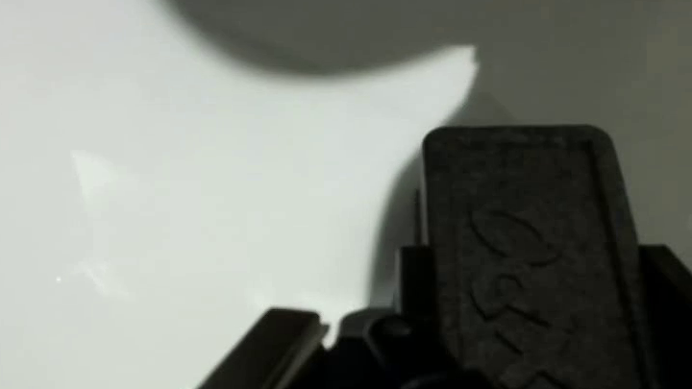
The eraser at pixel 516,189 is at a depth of 16.0 centimeters.
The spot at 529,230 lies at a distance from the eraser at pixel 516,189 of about 1.2 centimeters.
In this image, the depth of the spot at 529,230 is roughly 15.3 centimeters.
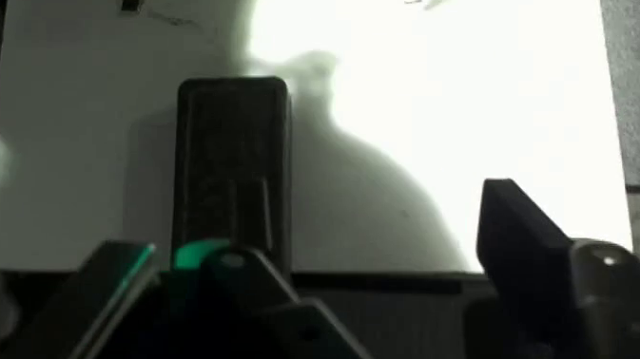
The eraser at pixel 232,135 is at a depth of 30.7 centimeters.
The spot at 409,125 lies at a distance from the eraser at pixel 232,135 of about 8.6 centimeters.
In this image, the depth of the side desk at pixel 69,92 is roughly 34.7 centimeters.
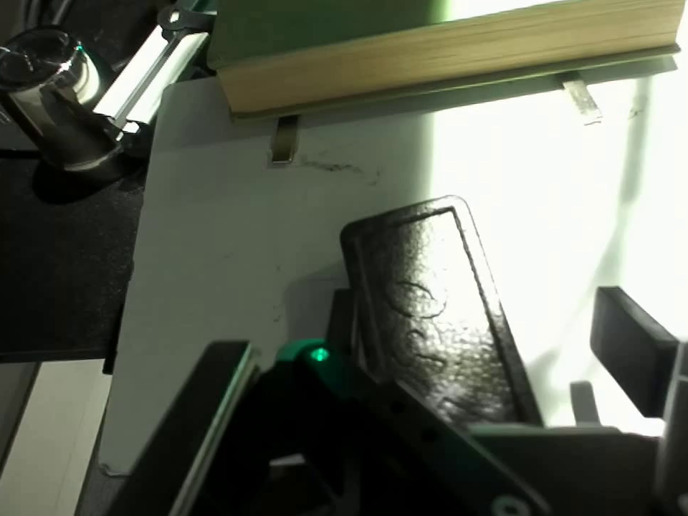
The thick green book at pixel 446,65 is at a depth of 24.1 centimeters.
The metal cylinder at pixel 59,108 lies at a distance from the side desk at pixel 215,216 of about 13.0 centimeters.
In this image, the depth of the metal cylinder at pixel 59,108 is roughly 30.9 centimeters.
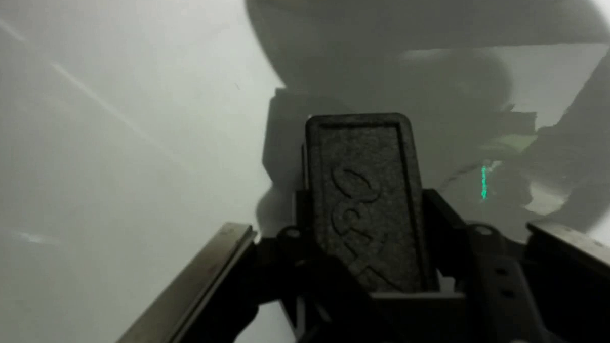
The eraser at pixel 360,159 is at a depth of 16.0 centimeters.
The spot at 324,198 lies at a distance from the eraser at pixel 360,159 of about 2.4 centimeters.
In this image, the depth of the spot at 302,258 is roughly 10.6 centimeters.
